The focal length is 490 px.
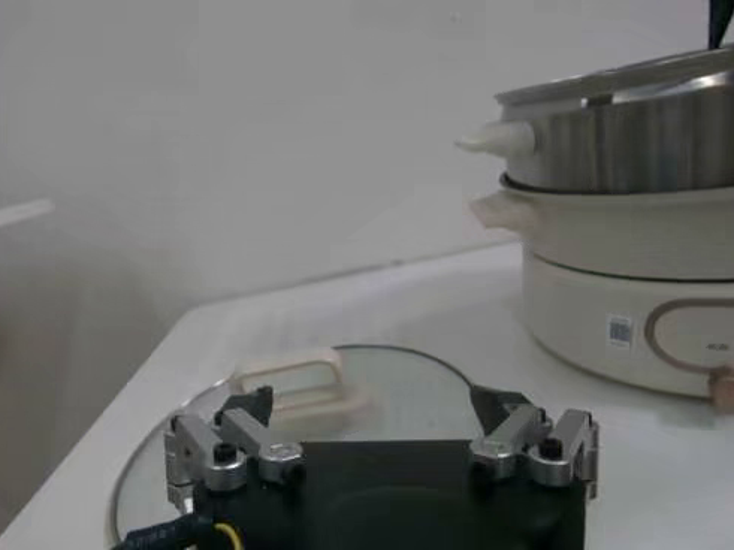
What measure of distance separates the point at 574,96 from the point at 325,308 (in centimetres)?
42.6

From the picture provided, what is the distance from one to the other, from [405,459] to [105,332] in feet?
2.571

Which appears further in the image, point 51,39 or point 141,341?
point 141,341

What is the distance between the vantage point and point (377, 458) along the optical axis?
16.4 centimetres

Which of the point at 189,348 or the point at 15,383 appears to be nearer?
the point at 189,348

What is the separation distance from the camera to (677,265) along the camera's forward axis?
31.0 centimetres

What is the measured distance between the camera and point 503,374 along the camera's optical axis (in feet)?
1.372

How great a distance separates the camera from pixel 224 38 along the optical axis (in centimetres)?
67.3

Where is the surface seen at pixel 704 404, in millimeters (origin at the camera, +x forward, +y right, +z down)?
(336, 224, 86)

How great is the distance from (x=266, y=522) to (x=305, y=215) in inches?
25.41

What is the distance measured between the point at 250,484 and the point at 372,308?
0.483 metres

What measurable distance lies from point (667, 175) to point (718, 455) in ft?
0.543

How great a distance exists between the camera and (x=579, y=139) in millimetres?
329

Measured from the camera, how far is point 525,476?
6.05 inches

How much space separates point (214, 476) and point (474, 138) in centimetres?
32.6

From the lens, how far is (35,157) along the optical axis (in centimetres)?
70.8

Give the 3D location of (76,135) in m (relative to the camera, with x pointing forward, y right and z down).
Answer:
(0.702, -0.426, -0.205)

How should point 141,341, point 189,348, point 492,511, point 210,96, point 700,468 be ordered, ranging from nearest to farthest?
point 492,511 → point 700,468 → point 189,348 → point 210,96 → point 141,341

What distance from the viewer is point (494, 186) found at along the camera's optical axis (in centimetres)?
75.6

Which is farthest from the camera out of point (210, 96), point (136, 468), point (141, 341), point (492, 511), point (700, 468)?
point (141, 341)

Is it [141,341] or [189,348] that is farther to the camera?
[141,341]

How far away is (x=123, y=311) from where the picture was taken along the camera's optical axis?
0.792 m

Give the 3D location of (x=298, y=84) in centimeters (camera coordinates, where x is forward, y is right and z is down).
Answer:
(69.8, -9.8, -26.9)
